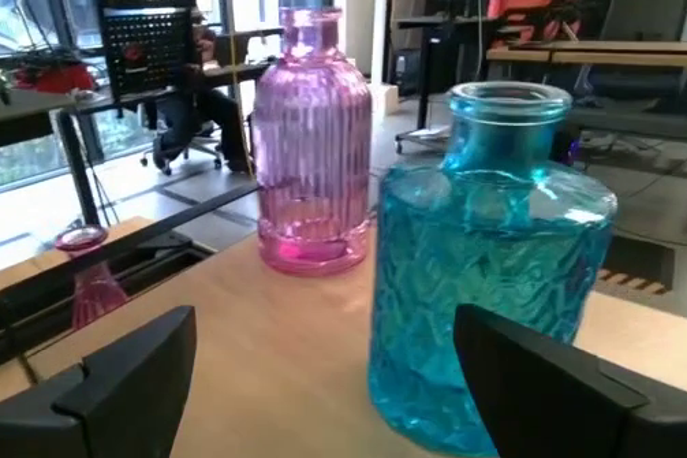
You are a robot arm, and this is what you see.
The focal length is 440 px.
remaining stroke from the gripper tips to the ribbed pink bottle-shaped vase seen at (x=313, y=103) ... 12.3 cm.
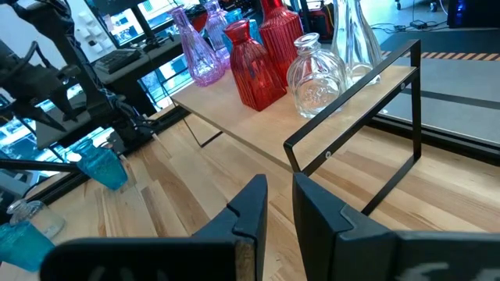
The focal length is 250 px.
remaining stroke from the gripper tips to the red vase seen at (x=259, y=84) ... 24.5 cm.
